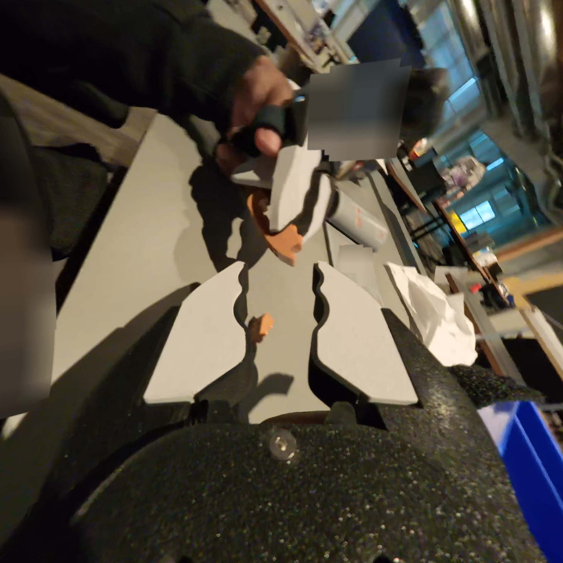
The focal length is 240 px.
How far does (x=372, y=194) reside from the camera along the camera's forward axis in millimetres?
701

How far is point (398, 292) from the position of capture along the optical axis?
467 millimetres

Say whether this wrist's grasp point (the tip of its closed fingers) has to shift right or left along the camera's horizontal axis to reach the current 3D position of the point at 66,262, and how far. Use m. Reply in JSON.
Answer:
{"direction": "left", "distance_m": 0.200}

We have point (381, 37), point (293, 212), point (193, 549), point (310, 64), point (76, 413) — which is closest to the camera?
point (193, 549)

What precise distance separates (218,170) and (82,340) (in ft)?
0.66

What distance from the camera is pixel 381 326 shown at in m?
0.09

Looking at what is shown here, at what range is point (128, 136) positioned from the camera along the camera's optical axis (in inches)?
44.29

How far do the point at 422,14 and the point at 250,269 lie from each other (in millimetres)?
7671

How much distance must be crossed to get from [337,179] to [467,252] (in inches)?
160.19

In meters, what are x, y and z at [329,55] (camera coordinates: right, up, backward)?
(0.747, 3.526, -3.681)

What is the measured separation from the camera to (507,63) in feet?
14.31

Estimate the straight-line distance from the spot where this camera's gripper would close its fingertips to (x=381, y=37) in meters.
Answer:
6.39

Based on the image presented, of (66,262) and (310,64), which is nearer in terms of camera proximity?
(66,262)

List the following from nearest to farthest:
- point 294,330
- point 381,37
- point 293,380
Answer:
point 293,380 < point 294,330 < point 381,37

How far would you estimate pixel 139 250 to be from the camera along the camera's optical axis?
15.5 cm

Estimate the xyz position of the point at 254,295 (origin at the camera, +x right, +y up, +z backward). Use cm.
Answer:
(-2.4, -1.2, -20.6)

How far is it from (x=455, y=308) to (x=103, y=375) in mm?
546

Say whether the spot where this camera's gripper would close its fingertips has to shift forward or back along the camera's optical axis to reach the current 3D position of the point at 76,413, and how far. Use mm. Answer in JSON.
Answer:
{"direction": "back", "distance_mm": 41}

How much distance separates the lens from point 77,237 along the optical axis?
0.23 meters

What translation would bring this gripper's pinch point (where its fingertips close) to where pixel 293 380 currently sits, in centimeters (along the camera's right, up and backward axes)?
(1.0, -9.0, -4.9)

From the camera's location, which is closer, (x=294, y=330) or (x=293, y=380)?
(x=293, y=380)

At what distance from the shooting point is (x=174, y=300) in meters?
0.16

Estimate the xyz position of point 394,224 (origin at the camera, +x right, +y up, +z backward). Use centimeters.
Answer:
(34.5, 17.4, -72.3)

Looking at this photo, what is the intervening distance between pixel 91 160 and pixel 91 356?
0.28 metres

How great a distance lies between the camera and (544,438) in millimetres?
300

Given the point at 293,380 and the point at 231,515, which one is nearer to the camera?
the point at 231,515

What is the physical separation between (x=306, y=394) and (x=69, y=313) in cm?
16.8
